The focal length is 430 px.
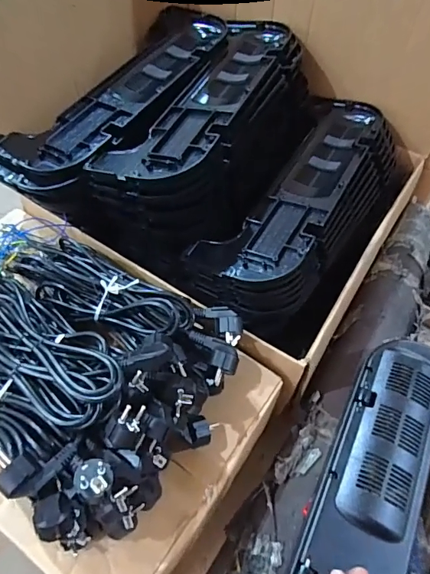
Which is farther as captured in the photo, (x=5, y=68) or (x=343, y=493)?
(x=5, y=68)

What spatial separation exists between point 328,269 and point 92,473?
462mm

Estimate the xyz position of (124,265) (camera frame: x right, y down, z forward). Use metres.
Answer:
(-0.141, -0.034, 0.665)

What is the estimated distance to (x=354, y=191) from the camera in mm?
716

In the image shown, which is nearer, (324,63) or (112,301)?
(112,301)

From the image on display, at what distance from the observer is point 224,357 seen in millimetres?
522

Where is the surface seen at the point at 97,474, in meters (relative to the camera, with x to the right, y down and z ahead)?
(-0.113, 0.180, 0.412)

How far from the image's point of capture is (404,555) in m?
0.491

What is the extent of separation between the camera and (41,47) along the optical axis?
70.5 cm

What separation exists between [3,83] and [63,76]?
0.128 metres

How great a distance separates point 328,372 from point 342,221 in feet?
0.794

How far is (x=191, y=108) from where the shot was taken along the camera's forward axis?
0.674 metres

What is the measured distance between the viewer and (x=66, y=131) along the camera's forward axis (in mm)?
663

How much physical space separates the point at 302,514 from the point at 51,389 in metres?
0.346

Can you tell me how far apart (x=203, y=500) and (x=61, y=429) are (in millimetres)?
188

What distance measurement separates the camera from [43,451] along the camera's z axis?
43.3cm

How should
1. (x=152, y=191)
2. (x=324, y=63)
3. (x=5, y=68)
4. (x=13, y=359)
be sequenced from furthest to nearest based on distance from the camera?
1. (x=324, y=63)
2. (x=5, y=68)
3. (x=152, y=191)
4. (x=13, y=359)

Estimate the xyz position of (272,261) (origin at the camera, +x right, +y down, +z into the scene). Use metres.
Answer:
(0.083, -0.037, 0.614)

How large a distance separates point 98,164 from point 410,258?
581mm

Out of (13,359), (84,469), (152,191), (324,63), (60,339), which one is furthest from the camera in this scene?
(324,63)

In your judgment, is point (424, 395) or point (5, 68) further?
point (5, 68)

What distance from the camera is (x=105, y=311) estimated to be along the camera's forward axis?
1.878 ft

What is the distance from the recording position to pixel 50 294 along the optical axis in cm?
63.1
